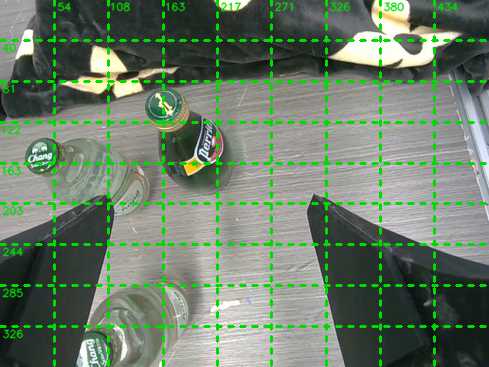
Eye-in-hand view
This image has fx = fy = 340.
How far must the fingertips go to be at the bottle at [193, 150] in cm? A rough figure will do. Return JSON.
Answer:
{"result_cm": 12}
